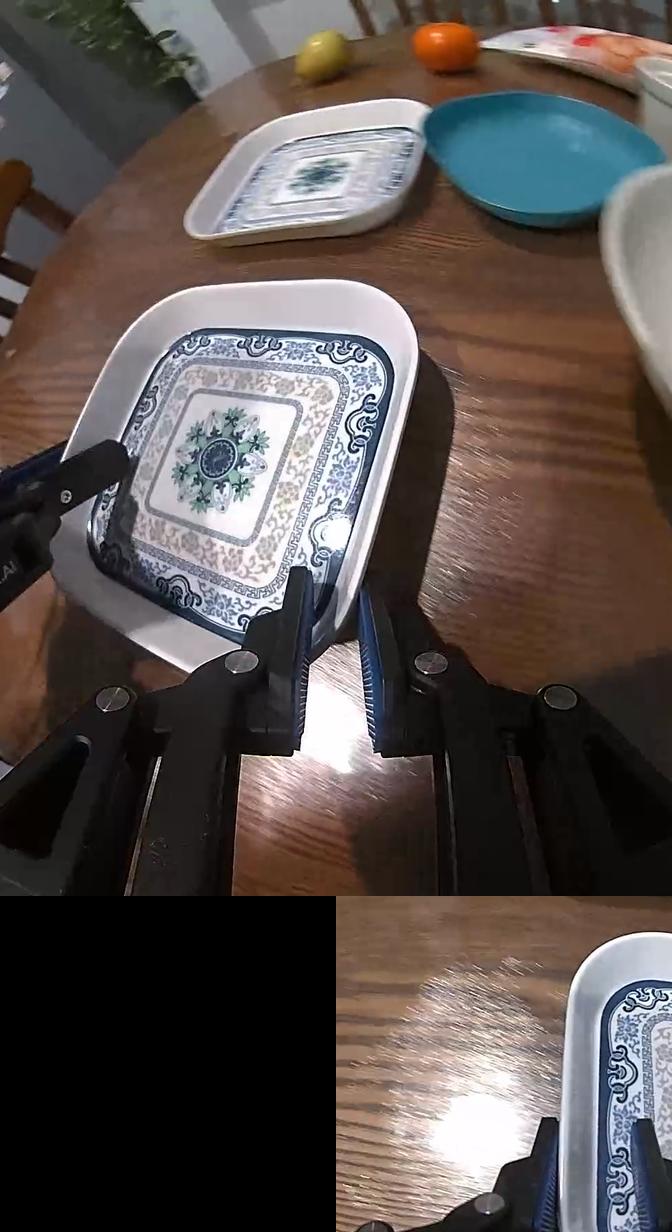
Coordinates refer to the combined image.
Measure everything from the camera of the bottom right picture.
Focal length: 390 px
The distance from the camera to point <353, 1212> is fifteen centimetres.
Seen from the camera, of point <639, 986> and point <473, 914> the further one is point <473, 914>.
Of point <483, 1108> and point <670, 1166>, the one in front from the camera's view is point <670, 1166>.
